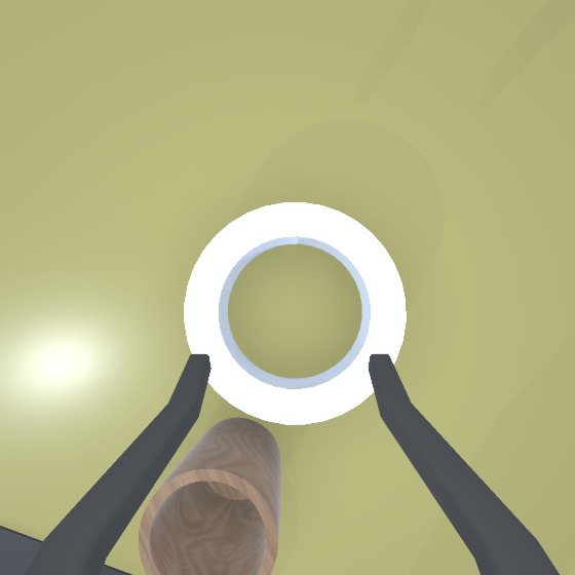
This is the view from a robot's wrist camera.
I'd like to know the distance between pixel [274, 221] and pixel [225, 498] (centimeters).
15.2
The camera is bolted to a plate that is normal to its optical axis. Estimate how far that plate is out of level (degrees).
3
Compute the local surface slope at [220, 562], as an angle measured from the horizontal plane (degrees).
89
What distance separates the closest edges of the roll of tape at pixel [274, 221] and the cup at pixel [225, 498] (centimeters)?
0.9
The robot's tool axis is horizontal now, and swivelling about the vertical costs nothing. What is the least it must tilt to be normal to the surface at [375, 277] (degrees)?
90
